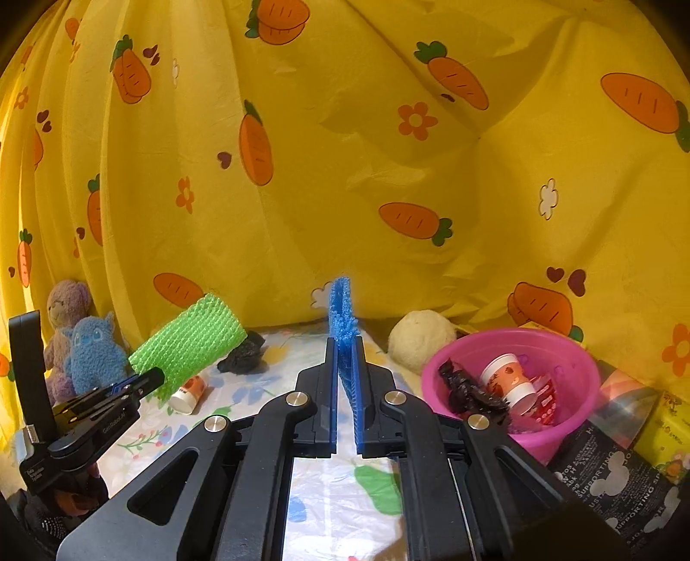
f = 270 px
1. What's nearer the camera in this picture, the yellow carrot-print curtain at (x=345, y=151) or the spot at (x=538, y=380)? Answer in a sentence.
Looking at the yellow carrot-print curtain at (x=345, y=151) and the spot at (x=538, y=380), the camera sits closer to the spot at (x=538, y=380).
2. For this image, determine the depth of the spot at (x=208, y=118). Answer in a sentence.
The distance from the camera to the spot at (x=208, y=118) is 14.6 inches.
3. Which of the two, the spot at (x=377, y=102) or the spot at (x=470, y=255), is further from the camera? Answer in a sentence.
Seen from the camera, of the spot at (x=377, y=102) and the spot at (x=470, y=255) the further one is the spot at (x=470, y=255).
